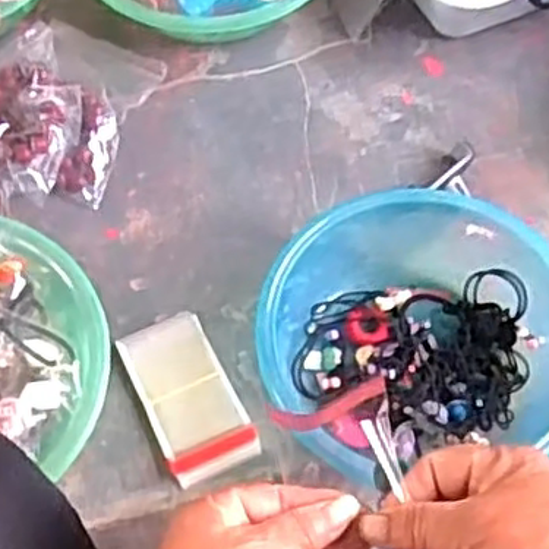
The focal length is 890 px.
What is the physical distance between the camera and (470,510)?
1.226 feet

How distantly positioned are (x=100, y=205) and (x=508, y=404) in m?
0.359

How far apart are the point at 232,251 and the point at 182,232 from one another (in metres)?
0.045

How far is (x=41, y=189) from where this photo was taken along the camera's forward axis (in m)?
0.715

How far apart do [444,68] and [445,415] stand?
341 millimetres

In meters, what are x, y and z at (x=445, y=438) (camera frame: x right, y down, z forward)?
(0.121, 0.116, 0.636)

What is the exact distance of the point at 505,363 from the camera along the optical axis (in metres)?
0.670

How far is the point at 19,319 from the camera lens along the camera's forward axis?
2.046 feet

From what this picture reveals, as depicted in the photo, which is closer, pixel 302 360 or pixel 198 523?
pixel 198 523

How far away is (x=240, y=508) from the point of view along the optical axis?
1.315 ft

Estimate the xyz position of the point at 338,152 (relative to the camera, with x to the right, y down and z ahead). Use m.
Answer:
(0.055, -0.104, 0.779)

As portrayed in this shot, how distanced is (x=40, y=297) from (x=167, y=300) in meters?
0.103

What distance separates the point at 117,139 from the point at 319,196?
177 mm

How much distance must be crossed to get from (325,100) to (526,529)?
51.9 cm

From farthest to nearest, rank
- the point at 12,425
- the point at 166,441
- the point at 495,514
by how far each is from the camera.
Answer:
the point at 166,441 → the point at 12,425 → the point at 495,514

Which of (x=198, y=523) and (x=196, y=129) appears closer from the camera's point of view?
(x=198, y=523)

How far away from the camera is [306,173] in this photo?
76.7 cm

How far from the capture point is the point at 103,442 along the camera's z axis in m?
0.649

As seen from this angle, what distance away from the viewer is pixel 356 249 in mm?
722

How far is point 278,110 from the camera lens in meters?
0.791

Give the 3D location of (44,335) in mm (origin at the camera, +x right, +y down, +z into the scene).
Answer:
(-164, 44, 630)

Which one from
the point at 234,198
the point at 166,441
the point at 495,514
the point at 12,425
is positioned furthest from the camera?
the point at 234,198
